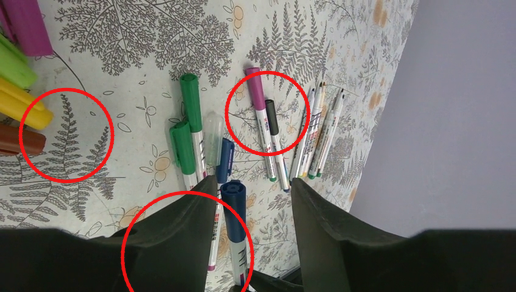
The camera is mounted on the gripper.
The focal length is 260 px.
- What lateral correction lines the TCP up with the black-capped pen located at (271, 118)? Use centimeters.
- right 1.5 cm
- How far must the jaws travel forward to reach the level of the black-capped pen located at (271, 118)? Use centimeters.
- 11.4 cm
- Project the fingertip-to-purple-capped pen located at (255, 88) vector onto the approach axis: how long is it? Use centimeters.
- 11.3 cm
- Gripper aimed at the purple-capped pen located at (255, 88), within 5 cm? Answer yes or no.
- yes
